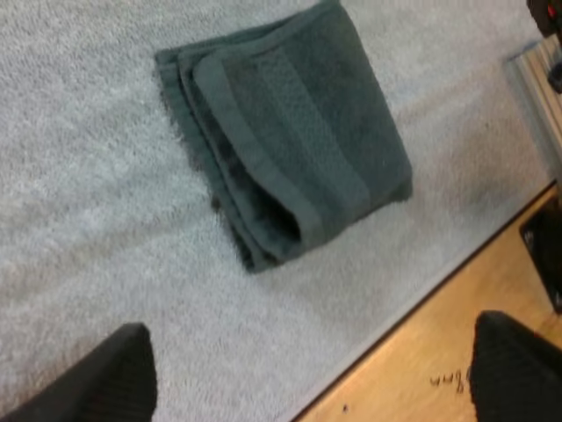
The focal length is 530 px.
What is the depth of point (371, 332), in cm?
36.8
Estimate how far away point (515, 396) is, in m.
0.084
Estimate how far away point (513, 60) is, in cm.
51.1
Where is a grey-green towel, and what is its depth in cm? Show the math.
Location: (277, 105)
Opposite edges: (246, 31), (333, 236)
Span in pixels = sqrt((333 - 246)**2 + (236 - 31)**2) = 223 px
Physical span ~ 14.8 cm
Depth = focal length * physical span / span in pixels = 530 * 14.8 / 223 = 35.2 cm
